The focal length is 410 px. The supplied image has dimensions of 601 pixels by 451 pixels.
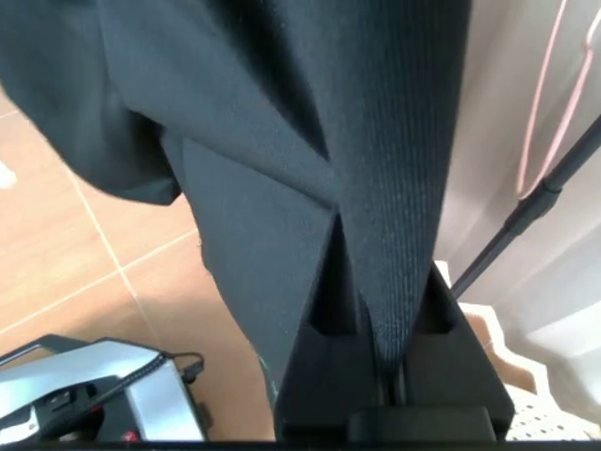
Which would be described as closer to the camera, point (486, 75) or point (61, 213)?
point (486, 75)

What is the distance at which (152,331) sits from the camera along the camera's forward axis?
1.145 metres

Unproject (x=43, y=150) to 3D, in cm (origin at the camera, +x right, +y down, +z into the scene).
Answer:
(-86.7, -25.2, 144.1)

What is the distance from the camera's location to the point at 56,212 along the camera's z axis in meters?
1.316

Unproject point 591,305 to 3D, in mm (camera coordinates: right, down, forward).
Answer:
(616, 169, 793)

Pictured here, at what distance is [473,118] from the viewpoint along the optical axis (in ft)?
2.806

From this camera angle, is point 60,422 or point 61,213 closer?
point 60,422

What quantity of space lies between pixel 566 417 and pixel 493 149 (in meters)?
0.586

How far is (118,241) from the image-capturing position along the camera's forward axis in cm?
127.5

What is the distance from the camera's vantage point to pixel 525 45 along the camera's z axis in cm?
66.8

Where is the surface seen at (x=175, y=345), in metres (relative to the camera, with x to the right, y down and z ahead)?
(-0.336, 0.327, 1.132)

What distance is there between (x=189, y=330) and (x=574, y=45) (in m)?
1.089

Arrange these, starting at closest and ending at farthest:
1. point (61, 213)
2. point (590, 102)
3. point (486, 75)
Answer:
1. point (590, 102)
2. point (486, 75)
3. point (61, 213)

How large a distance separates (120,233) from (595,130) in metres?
1.248

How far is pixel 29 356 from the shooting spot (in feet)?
2.992

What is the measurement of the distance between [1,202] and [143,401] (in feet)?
2.938

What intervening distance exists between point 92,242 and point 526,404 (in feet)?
4.075

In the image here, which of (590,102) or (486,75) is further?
(486,75)

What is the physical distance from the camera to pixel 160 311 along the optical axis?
117.5 cm

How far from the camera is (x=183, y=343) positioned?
3.722ft

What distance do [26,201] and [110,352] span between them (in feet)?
2.391

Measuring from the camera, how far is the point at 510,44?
691 mm

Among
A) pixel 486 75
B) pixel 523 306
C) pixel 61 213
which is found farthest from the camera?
pixel 61 213
